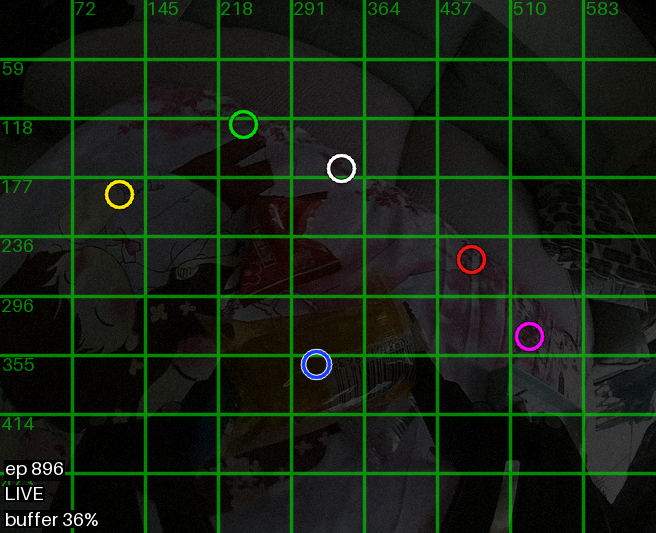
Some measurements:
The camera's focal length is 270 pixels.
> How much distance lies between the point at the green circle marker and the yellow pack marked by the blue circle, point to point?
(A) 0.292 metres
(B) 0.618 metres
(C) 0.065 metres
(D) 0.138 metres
(A)
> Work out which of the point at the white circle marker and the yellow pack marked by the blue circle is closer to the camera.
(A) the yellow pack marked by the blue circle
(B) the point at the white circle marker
(A)
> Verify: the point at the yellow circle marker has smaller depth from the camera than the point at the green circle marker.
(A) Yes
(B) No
(A)
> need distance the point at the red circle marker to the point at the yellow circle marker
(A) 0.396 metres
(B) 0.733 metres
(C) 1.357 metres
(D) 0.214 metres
(A)
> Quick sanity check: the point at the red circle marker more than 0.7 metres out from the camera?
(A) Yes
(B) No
(B)
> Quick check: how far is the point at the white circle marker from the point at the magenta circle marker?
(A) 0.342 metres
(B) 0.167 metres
(A)
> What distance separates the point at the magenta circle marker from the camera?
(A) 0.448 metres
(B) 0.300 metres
(B)
